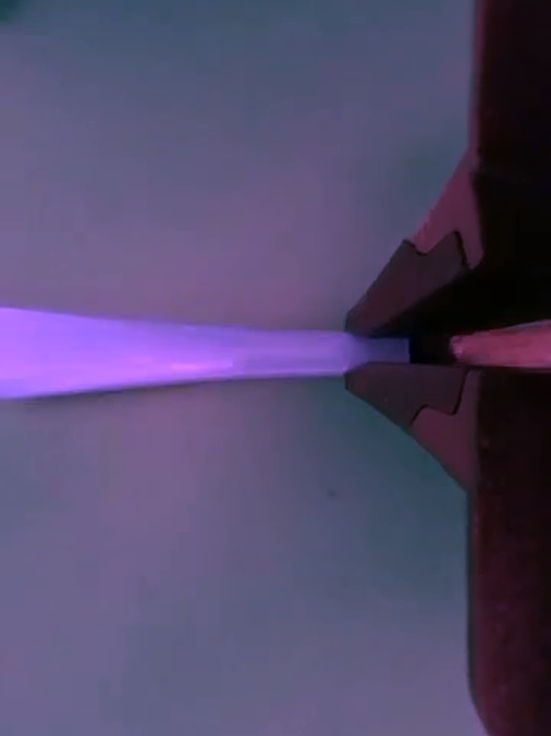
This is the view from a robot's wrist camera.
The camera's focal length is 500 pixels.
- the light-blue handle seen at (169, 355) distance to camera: 12 centimeters
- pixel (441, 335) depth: 9 centimeters
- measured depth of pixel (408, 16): 12 centimeters
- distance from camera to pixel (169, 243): 12 centimeters
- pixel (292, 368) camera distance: 12 centimeters
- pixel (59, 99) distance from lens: 13 centimeters
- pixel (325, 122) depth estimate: 12 centimeters
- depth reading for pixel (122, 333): 12 centimeters
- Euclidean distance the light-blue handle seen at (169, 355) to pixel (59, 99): 7 centimeters
